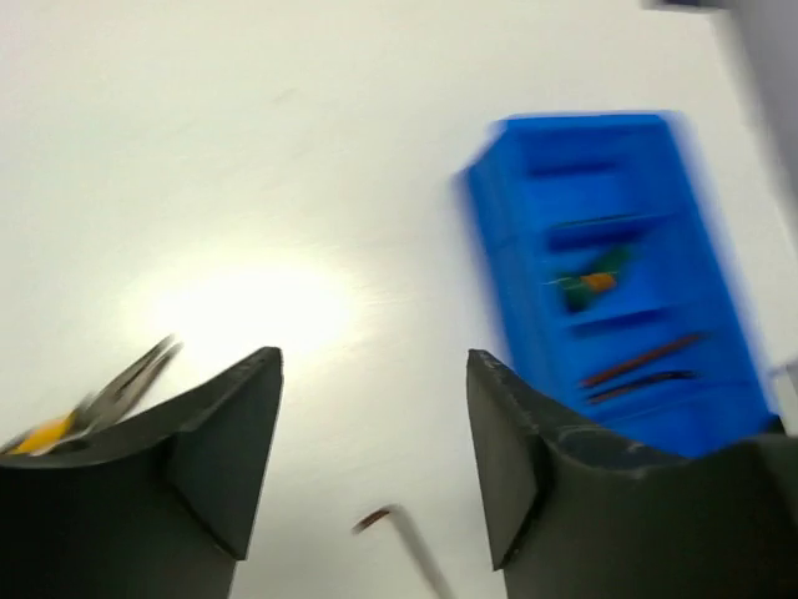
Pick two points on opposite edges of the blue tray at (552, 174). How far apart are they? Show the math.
Physical size: about 20.1 cm
Edge pixels: (504, 323), (712, 249)
Size in the image = sqrt((712 - 504)^2 + (323 - 249)^2) = 221 px
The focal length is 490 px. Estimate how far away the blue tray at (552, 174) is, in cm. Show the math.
Distance = focal length * physical size / size in the image = 490 * 20.1 / 221 = 44.6 cm
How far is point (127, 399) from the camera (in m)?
0.339
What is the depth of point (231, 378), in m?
0.115
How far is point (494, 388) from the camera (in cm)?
11.1
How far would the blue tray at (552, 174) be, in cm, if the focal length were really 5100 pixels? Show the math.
Distance = focal length * physical size / size in the image = 5100 * 20.1 / 221 = 463.8 cm
